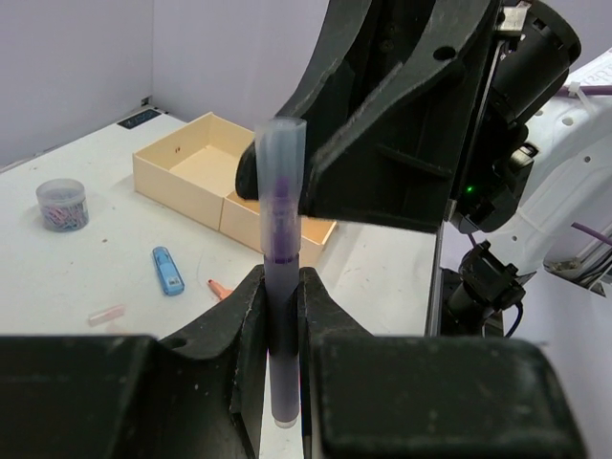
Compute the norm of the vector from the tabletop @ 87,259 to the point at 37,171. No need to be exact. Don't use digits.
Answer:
twenty-two centimetres
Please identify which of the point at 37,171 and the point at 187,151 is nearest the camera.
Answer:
the point at 37,171
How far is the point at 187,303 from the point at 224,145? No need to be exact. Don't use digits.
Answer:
forty centimetres
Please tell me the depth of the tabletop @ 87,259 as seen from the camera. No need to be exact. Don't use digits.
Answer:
fifty-one centimetres
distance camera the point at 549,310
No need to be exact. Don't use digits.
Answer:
sixty-eight centimetres
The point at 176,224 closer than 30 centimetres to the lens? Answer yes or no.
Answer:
no
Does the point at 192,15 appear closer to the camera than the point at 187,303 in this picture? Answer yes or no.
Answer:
no
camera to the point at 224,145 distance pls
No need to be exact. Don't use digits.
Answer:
seventy-eight centimetres
